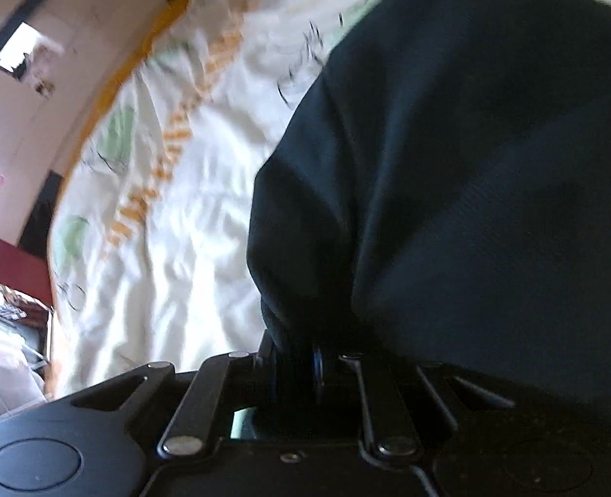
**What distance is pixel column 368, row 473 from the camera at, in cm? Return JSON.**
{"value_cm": 5.0}

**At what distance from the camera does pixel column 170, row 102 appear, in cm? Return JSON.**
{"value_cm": 63.9}

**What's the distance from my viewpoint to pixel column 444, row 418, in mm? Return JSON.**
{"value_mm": 65}

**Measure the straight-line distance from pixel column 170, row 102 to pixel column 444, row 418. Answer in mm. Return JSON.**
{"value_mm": 720}

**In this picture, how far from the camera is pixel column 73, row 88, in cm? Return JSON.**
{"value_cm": 80.0}

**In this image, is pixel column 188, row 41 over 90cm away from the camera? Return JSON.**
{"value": false}

